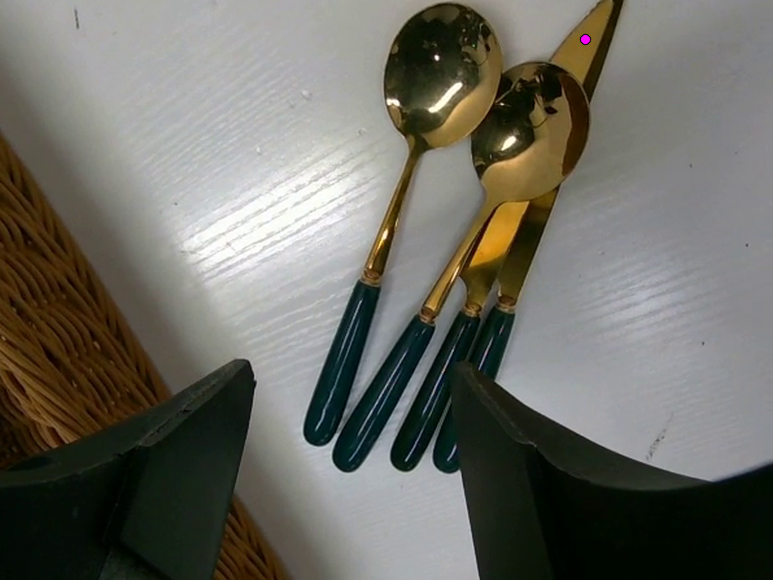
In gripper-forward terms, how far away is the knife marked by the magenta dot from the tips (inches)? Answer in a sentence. Measured along the approach axis, the fingertips are short of the knife marked by the magenta dot by 3.7 inches.
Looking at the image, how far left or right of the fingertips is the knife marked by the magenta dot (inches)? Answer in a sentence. To line the gripper up with the knife marked by the magenta dot, it needs to move 3.0 inches right.
